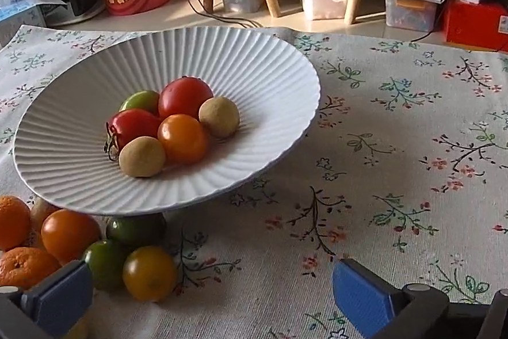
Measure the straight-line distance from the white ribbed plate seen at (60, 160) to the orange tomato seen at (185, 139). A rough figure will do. Around 8 centimeters
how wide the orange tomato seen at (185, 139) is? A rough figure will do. Around 3 centimeters
